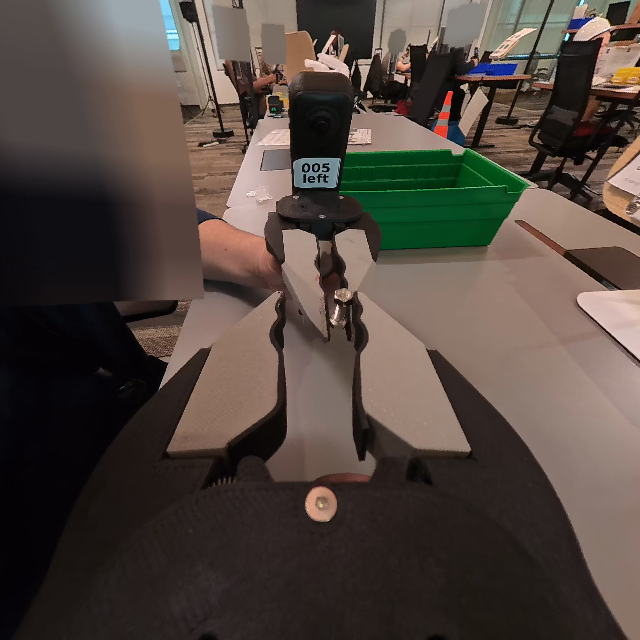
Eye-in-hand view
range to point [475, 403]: 7.5 cm
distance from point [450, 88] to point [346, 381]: 392.9 cm
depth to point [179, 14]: 479.9 cm
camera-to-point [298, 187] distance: 24.4 cm
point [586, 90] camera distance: 184.7 cm
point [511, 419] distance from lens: 24.5 cm
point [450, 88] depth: 291.0 cm
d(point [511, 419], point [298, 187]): 28.7 cm
